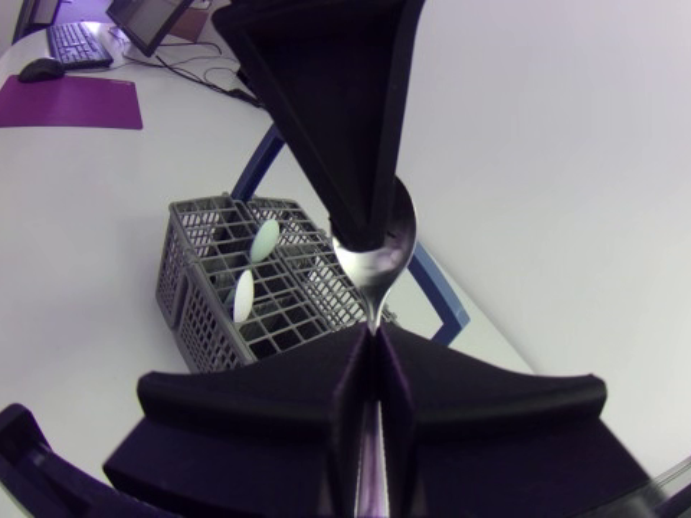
> What's the depth to the surface at (582, 180) in mm?
about 513 millimeters
> Depth of the spoon near (387, 249) from the viewer in mm?
about 106 millimeters
> distance camera the surface at (315, 84)
Use mm.
about 75 millimeters
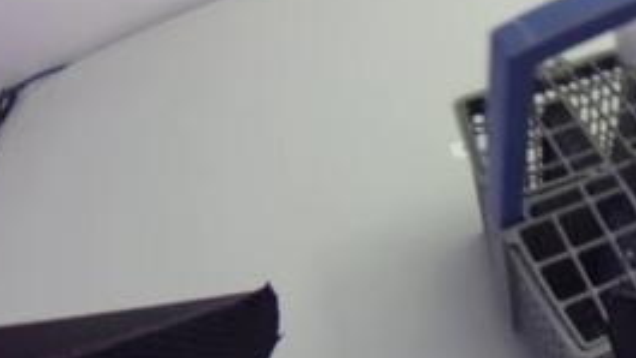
> What's the depth to the surface at (58, 222) in mm?
about 514 millimeters
> Depth of the surface at (250, 181) from the viewer in mm?
about 456 millimeters
> distance camera the surface at (476, 337)
Use mm.
about 310 millimeters
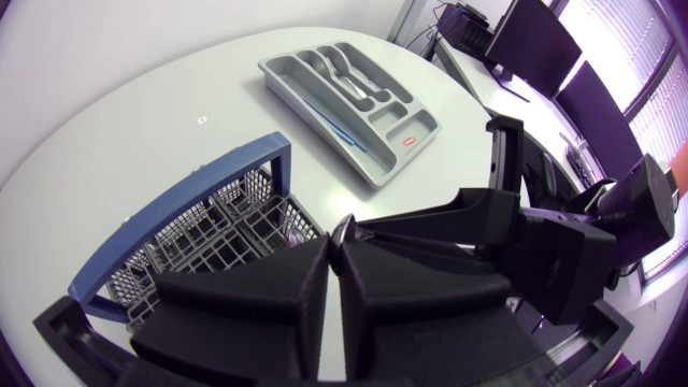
> What's the depth to the organizer near (282, 84) in mm?
about 437 millimeters
> Depth of the surface at (377, 22) from the viewer in mm?
about 1039 millimeters
> distance camera the surface at (512, 91)
Use mm.
about 1013 millimeters
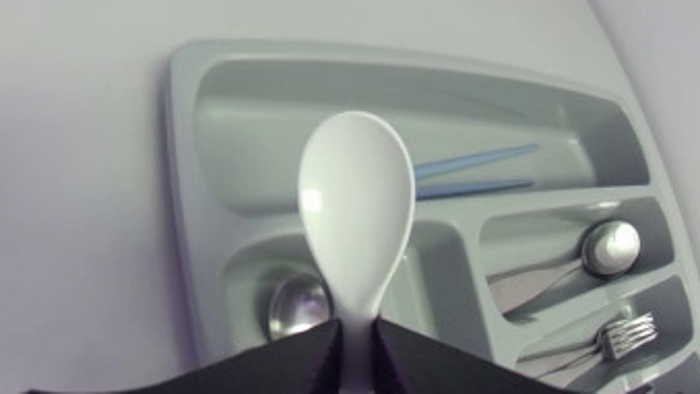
> What's the depth to the white spoon near (356, 211) in mm?
about 106 millimeters
> Depth of the surface at (554, 118) from the viewer in mm?
about 344 millimeters
> distance camera the surface at (366, 100)
Use mm.
about 251 millimeters
